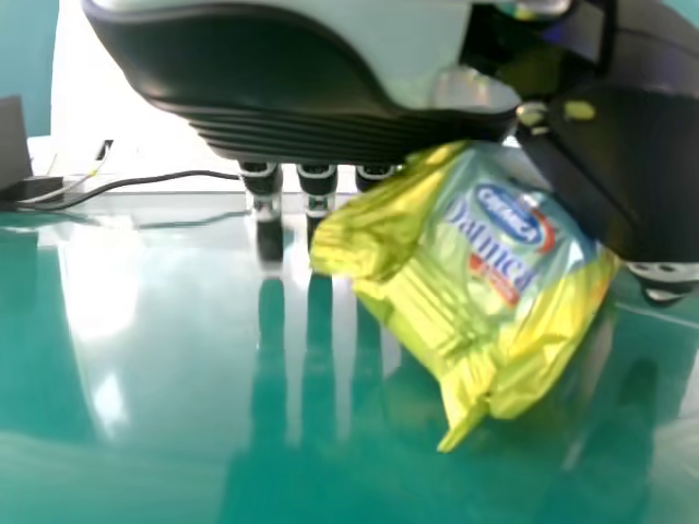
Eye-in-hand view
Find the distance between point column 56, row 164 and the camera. 0.549 metres
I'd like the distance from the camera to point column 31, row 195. 0.408 metres
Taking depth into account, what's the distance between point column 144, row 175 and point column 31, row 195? 0.152 metres
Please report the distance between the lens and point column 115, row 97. 0.583 metres
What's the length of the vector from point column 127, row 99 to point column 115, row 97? 0.024 metres
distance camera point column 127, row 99 0.584 metres
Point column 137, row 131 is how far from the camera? 0.575 metres
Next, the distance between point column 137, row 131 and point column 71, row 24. 0.245 metres
